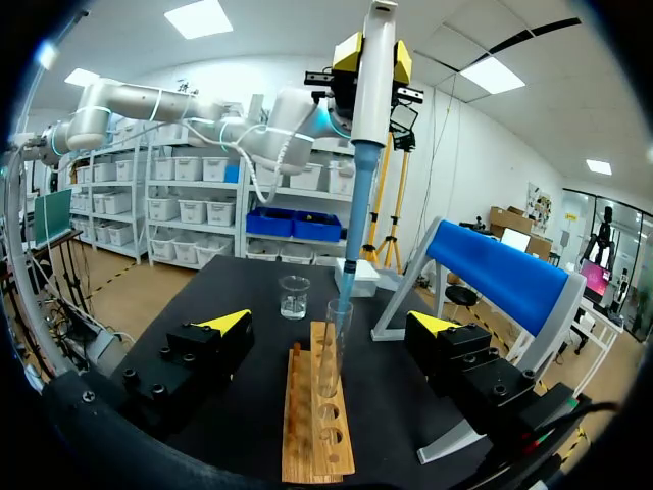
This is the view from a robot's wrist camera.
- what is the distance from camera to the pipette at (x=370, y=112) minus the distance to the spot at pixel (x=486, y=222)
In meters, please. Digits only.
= -2.58
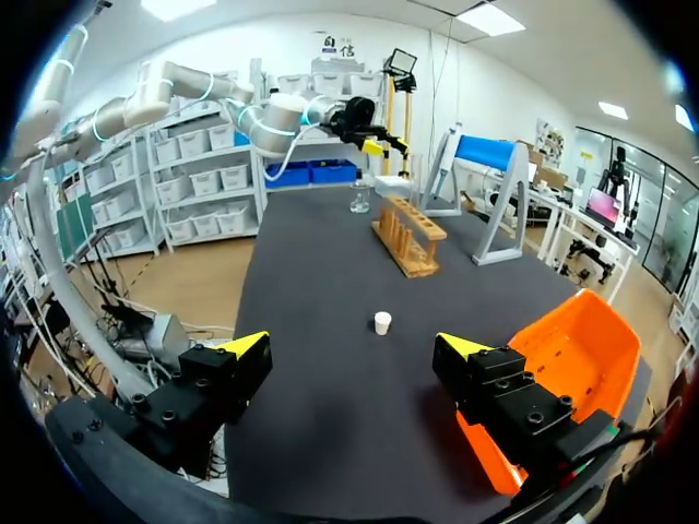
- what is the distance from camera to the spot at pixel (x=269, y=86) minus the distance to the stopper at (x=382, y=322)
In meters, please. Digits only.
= 1.54
